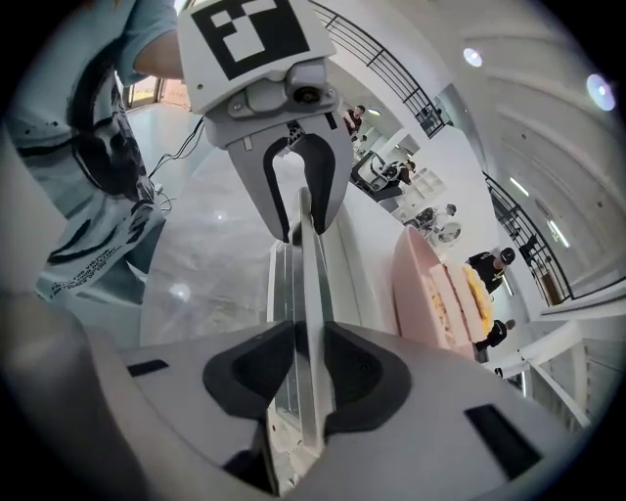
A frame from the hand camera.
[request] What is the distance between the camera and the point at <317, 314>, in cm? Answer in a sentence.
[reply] The camera is separated from the point at <317, 314> by 10.7 cm.
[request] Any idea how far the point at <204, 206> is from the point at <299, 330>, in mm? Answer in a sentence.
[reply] A straight line from the point at <204, 206> to the point at <299, 330> would be 402 mm long.
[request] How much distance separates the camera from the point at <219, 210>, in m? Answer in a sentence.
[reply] Measured from the camera, the point at <219, 210> is 0.359 m away.
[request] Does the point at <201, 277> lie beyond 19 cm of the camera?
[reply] Yes
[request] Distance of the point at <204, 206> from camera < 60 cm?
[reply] Yes
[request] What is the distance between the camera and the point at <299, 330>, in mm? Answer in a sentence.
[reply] Looking through the camera, the point at <299, 330> is about 105 mm away.
